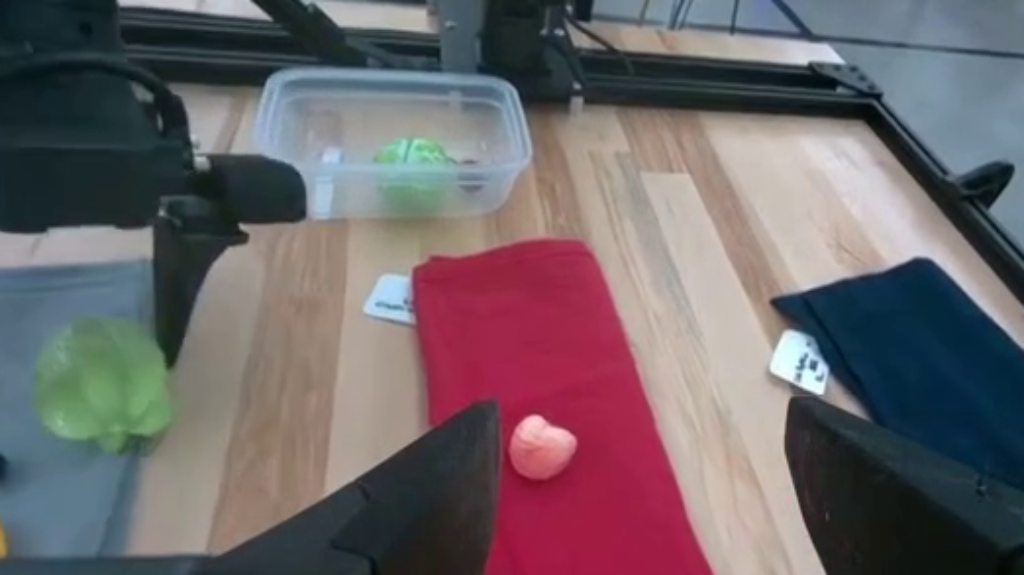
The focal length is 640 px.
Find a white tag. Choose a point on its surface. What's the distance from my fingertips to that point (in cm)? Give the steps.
Where the fingertips would meet: at (646, 419), depth ~ 10.9 cm
White tag: at (799, 365), depth ~ 40.0 cm
Ahead = object depth - fingertip depth = 40.0 - 10.9 = 29.1 cm
Right of the fingertips ~ 12.5 cm
Down from the fingertips ~ 1.6 cm
Total distance = sqrt(ahead**2 + right**2 + down**2) = sqrt(29.1**2 + 12.5**2 + 1.6**2) = 31.7 cm
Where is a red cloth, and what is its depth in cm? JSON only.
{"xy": [597, 554], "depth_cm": 29.1}
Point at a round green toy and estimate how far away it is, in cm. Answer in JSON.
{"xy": [101, 369], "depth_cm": 28.7}
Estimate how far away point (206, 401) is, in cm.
31.9
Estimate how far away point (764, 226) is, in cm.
50.1
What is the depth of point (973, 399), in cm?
39.3
